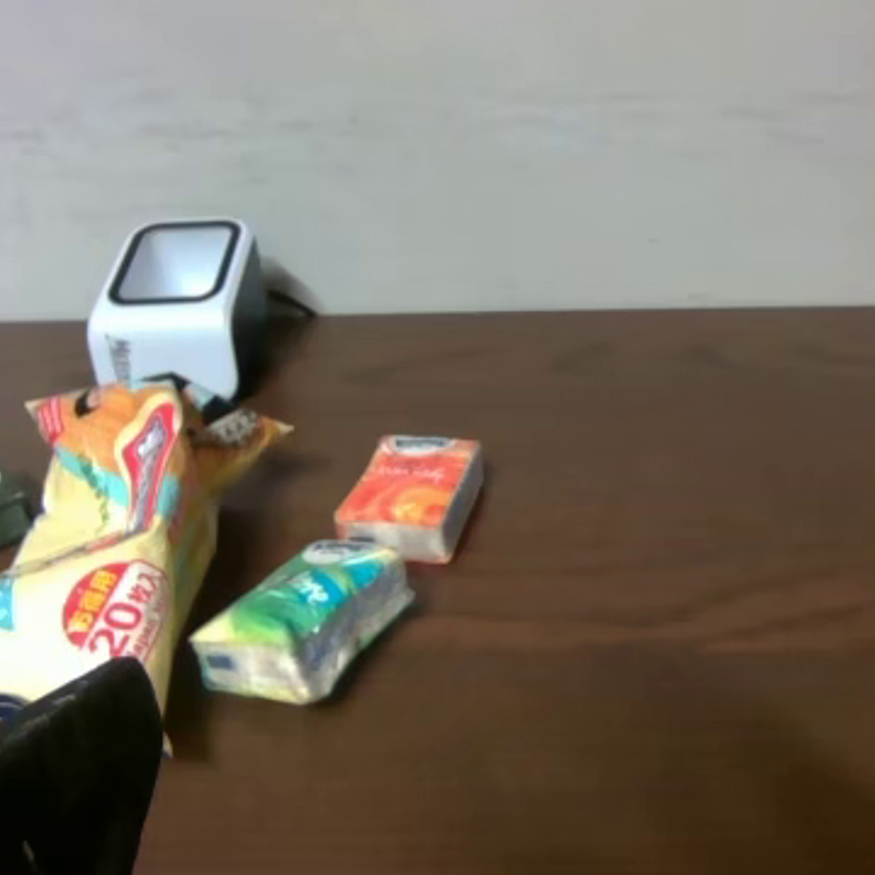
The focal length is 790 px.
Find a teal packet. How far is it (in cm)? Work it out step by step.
Position in the image: (278, 645)
Edges: (223, 691), (399, 558)
Size in the image = √((399 - 223)² + (691 - 558)²) = 221 px
Physical size ≈ 8.2 cm
Depth = focal length × physical size / size in the image = 790 × 8.2 / 221 = 29.3 cm
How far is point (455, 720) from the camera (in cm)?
29.5
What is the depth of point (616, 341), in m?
0.570
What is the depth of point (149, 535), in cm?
29.2
